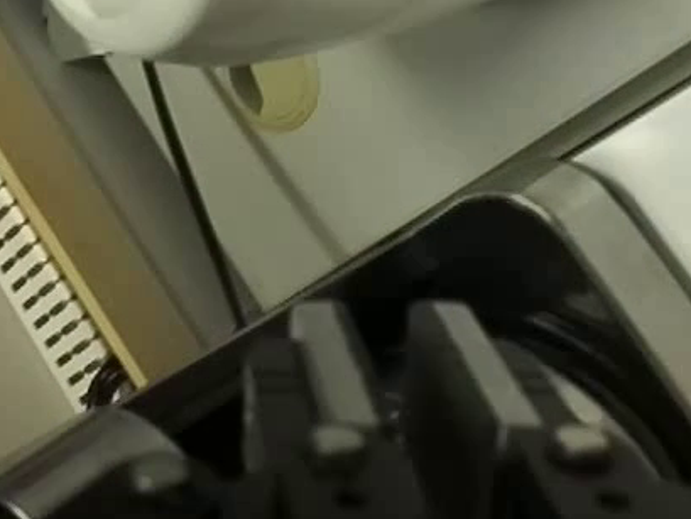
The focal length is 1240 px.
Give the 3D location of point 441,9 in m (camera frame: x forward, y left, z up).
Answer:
(0.563, -0.041, 0.111)

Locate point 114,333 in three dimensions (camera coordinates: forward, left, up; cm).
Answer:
(70.7, 13.4, -4.3)

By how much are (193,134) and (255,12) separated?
32.7 centimetres

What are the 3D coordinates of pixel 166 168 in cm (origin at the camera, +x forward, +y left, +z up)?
(82.6, 12.1, 6.1)

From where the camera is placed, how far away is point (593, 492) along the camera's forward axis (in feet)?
0.417

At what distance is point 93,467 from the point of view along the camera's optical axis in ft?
0.968

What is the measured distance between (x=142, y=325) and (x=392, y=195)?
165 mm

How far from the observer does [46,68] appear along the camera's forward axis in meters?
0.795

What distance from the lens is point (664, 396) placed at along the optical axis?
1.382ft

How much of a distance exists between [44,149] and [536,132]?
29.1cm

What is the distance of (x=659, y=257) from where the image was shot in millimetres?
446

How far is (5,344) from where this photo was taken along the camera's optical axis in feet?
2.426

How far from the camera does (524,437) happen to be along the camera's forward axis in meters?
0.135

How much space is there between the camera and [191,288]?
0.795 meters

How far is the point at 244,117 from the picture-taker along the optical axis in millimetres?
770
